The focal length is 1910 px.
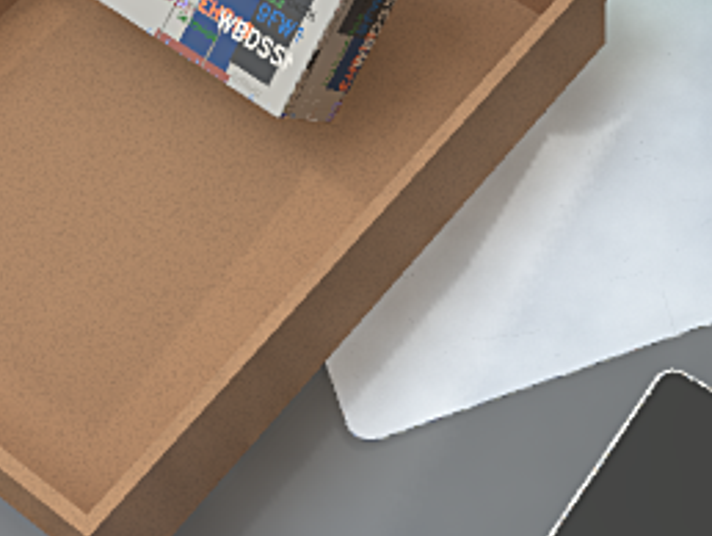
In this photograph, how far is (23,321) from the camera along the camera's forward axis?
3.345 feet

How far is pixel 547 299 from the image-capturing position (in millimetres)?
999

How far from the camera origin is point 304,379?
0.986 m

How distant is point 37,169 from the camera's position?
106.4 centimetres

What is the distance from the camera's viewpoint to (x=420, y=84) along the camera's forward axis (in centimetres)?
106.8

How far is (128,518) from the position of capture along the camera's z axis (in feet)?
2.968

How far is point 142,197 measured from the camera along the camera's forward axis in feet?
3.443

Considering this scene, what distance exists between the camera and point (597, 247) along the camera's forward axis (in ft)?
3.317
